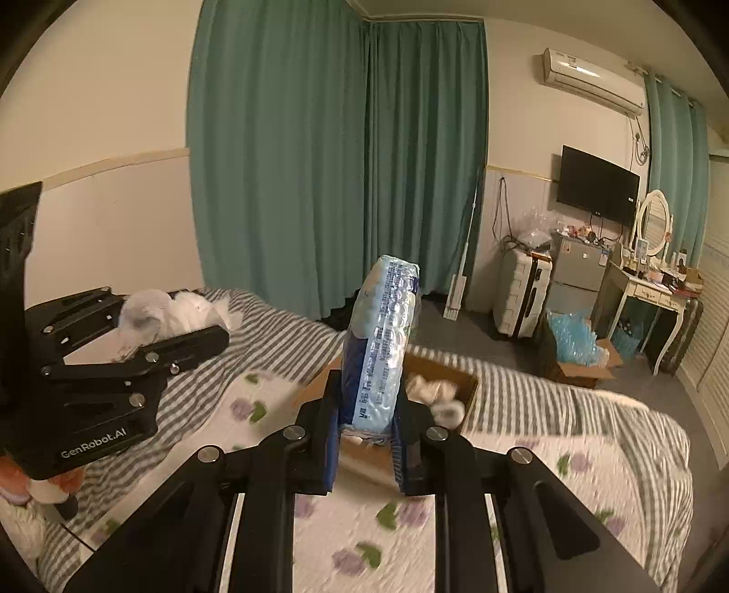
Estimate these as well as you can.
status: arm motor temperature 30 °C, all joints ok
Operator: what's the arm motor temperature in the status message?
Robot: 30 °C
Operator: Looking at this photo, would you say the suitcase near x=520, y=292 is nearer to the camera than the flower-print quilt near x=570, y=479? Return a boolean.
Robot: false
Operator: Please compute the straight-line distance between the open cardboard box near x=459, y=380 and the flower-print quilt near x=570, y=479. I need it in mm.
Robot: Best guess: 277 millimeters.
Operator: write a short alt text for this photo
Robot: two black grippers work over a bed with a floral cover in a bedroom with tall green curtains.
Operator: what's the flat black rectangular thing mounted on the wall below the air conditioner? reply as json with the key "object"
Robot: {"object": "tv"}
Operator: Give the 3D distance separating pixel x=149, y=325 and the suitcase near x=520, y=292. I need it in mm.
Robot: Somewhere around 1858 millimeters.
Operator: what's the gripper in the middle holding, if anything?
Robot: a shiny blue and white plastic package
